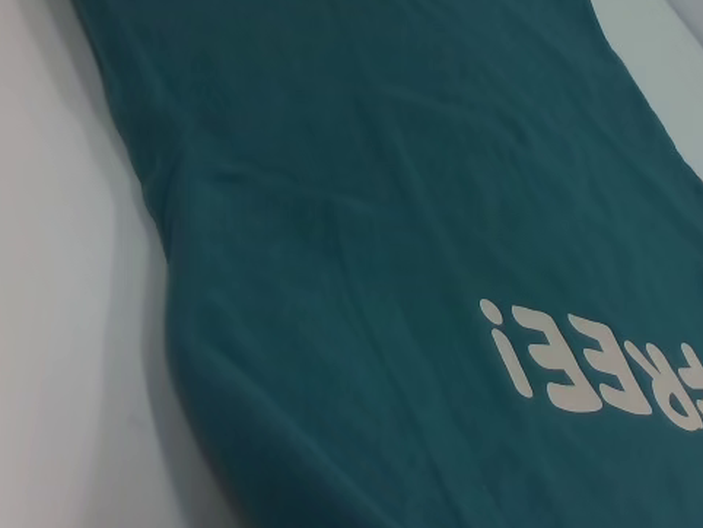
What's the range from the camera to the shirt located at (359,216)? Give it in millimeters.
364 mm
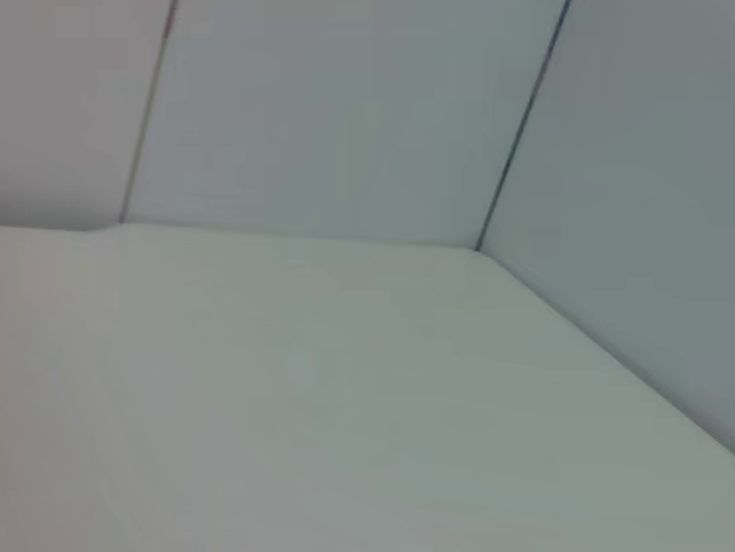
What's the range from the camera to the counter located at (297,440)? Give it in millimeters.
773 mm
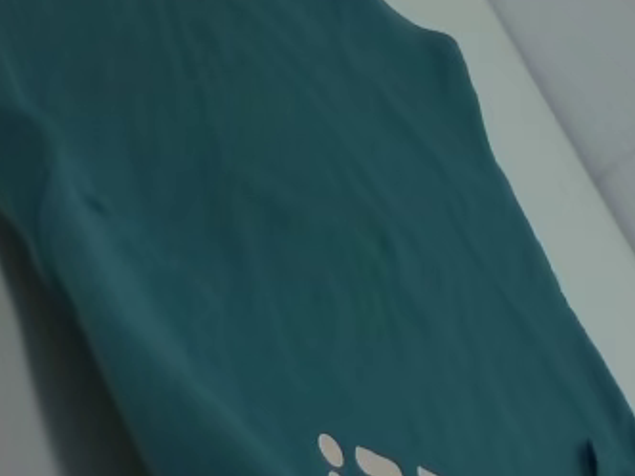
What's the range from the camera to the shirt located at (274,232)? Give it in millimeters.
483 mm
